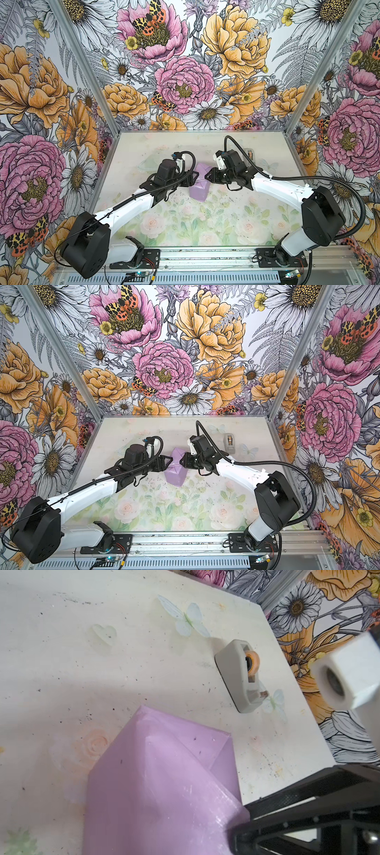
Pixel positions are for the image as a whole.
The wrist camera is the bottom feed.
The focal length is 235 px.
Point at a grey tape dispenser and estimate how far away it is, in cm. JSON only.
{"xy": [238, 674], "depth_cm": 41.5}
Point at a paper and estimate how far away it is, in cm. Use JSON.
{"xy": [158, 816], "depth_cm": 12.3}
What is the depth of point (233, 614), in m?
0.561
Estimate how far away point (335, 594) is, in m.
0.596
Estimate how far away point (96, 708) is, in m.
0.275
